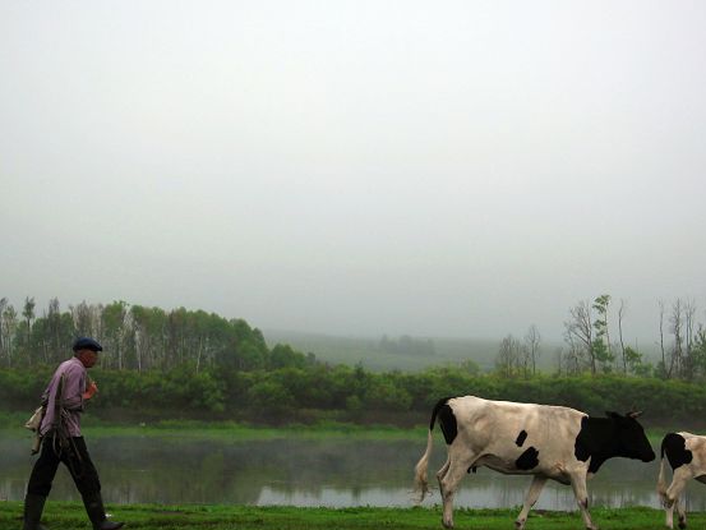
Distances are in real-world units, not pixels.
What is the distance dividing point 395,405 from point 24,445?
23554 millimetres

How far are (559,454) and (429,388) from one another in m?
42.5

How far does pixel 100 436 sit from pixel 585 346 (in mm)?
41413

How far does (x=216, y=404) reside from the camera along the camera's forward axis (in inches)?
2041

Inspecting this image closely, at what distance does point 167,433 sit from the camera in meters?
47.1

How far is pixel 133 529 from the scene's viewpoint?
11.2m

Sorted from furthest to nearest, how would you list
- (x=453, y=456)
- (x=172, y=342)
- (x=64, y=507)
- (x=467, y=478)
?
(x=172, y=342)
(x=467, y=478)
(x=64, y=507)
(x=453, y=456)

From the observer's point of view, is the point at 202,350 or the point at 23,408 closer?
the point at 23,408

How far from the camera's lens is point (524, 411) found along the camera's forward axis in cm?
1262

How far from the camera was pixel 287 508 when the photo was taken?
16556 mm

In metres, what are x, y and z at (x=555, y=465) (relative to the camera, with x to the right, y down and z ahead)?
(3.13, 3.10, 12.64)

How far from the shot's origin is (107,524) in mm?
10897

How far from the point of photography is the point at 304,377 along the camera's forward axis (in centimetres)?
5479

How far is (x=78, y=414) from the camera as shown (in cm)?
1119

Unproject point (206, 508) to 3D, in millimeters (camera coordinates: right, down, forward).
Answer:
(-2813, 4686, 15744)

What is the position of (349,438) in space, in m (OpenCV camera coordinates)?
(-0.21, 9.78, 46.24)

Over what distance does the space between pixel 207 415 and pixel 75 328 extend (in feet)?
77.0

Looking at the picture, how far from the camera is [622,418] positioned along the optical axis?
44.9 ft

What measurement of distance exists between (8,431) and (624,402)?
3749 cm

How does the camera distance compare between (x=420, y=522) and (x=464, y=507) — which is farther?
(x=464, y=507)

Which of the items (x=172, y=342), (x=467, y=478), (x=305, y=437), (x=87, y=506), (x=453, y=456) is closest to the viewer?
(x=87, y=506)

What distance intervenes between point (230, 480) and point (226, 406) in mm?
26827

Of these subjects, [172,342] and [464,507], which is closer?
[464,507]
